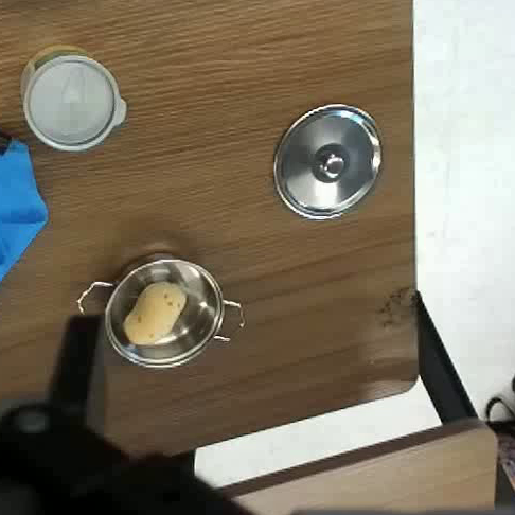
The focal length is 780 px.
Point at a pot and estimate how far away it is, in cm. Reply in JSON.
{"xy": [206, 308], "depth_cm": 67.5}
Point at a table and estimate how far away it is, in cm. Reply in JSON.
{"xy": [209, 11], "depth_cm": 58.7}
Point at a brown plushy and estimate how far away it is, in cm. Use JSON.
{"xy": [154, 314], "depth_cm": 65.2}
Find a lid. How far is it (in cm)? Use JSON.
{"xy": [329, 161], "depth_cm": 65.4}
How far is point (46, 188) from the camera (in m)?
0.61
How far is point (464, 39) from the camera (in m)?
1.30
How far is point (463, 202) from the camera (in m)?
1.43
